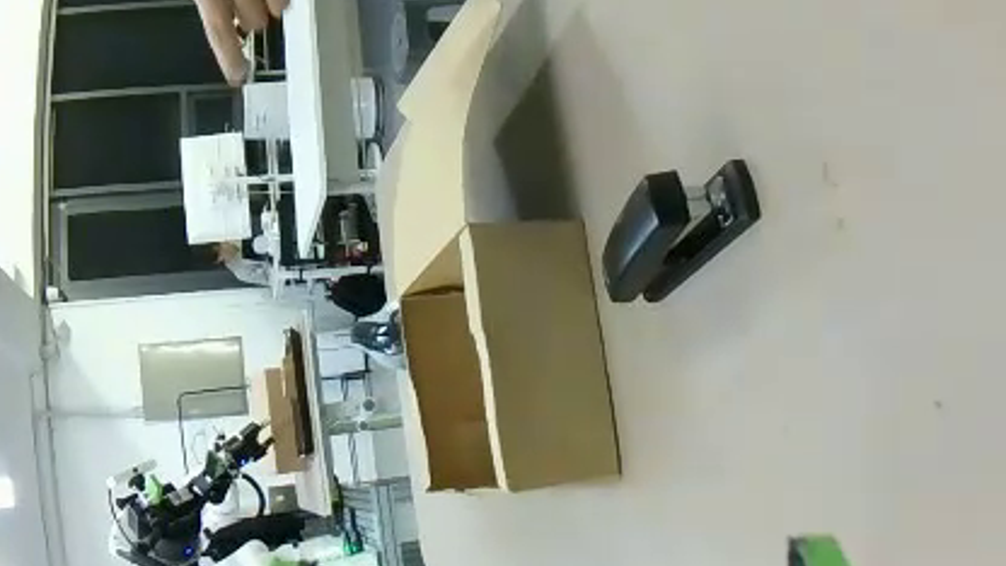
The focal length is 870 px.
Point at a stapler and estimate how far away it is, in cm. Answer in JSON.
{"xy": [671, 228], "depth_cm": 40.7}
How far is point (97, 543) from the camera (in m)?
5.667
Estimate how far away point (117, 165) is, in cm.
613.5
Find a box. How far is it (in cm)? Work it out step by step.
Location: (504, 347)
Opposite edges: (485, 226), (525, 489)
Span in the image = √((525 − 485)² + (489 − 226)²) = 266 px
Real span ≈ 17.5 cm
Distance from the camera = focal length × real span ÷ span in the image = 870 × 17.5 ÷ 266 = 57.2 cm
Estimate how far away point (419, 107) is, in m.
0.802
